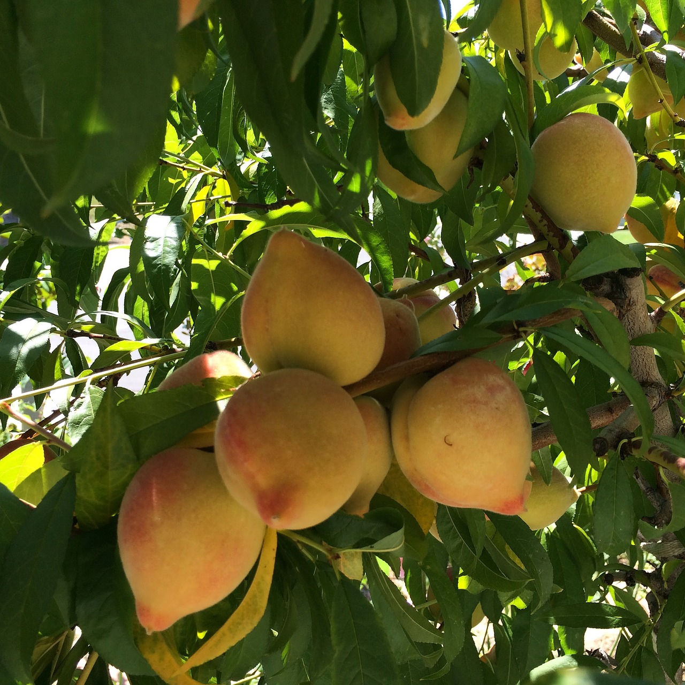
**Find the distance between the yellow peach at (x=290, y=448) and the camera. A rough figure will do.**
About 43 cm from the camera.

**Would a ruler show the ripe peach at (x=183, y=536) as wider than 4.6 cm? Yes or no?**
yes

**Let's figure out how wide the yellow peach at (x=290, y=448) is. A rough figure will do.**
roughly 6 cm

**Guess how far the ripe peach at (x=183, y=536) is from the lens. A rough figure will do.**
Estimated at 44 cm.

